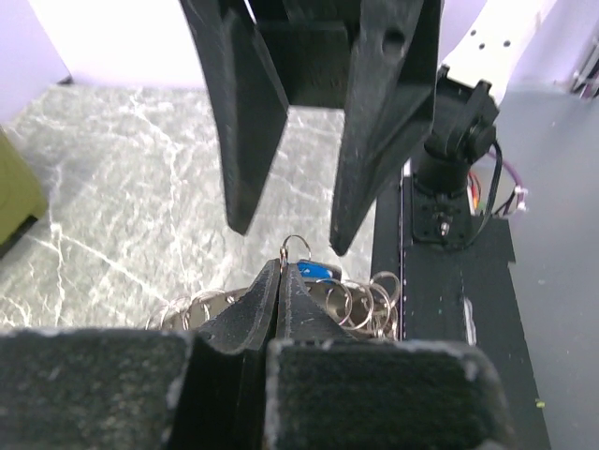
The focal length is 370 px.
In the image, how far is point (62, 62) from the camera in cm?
78.2

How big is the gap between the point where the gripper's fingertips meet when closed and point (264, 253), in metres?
0.298

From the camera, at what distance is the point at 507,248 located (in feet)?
1.370

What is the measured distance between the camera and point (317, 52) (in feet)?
0.530

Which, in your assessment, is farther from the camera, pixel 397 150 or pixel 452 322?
pixel 452 322

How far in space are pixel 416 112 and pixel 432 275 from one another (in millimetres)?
280

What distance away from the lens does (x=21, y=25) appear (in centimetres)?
68.9

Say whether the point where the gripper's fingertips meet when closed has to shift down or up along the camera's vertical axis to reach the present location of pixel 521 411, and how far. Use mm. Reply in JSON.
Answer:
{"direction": "down", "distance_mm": 140}

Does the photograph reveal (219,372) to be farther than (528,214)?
No

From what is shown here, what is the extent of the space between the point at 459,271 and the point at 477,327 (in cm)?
6.6

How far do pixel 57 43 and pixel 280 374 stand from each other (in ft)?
3.146

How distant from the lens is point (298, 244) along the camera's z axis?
1.480 feet

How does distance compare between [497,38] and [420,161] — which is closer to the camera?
[497,38]

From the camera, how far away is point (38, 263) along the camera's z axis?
1.510ft

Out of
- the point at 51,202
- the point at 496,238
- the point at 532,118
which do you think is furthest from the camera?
the point at 532,118

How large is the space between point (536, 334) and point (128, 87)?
796mm

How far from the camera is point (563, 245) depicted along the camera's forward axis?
417mm

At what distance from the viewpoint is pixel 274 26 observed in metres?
0.157

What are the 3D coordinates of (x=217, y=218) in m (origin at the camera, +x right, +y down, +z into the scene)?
(-0.107, -0.011, 0.488)

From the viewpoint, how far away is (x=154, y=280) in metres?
0.431

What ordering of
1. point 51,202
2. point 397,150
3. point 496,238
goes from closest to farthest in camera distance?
1. point 397,150
2. point 496,238
3. point 51,202

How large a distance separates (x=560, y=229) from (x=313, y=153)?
0.337m

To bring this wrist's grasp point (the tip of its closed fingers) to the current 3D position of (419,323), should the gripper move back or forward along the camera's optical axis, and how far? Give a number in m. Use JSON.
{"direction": "forward", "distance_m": 0.222}

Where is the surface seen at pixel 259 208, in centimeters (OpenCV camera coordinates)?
(-5.2, -2.5, 49.5)

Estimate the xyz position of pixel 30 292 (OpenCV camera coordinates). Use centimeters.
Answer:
(-32.1, 7.7, 43.4)

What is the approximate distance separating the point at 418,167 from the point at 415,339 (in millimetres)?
224

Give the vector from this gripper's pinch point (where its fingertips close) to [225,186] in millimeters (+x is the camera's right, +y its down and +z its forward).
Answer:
(-26, -36, 10)
